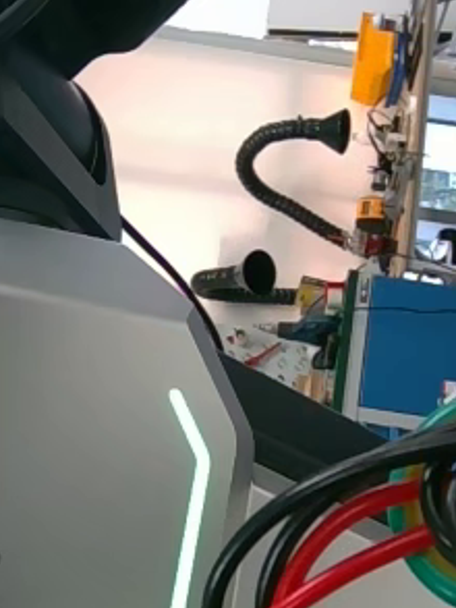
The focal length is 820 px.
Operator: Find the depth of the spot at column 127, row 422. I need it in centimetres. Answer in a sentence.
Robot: From the lens, the spot at column 127, row 422 is about 21.5 cm away.
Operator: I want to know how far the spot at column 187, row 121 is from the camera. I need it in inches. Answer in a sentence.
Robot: The range from the camera to the spot at column 187, row 121 is 147.6 in.
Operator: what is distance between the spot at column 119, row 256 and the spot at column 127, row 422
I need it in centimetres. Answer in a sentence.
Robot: The spot at column 127, row 422 lies at a distance from the spot at column 119, row 256 of about 6.7 cm.
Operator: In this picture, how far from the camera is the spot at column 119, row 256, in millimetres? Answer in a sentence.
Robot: Measured from the camera, the spot at column 119, row 256 is 263 mm away.
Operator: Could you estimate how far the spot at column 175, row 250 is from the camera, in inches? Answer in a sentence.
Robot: The spot at column 175, row 250 lies at roughly 136.8 in from the camera.
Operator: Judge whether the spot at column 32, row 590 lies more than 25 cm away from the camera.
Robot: No.
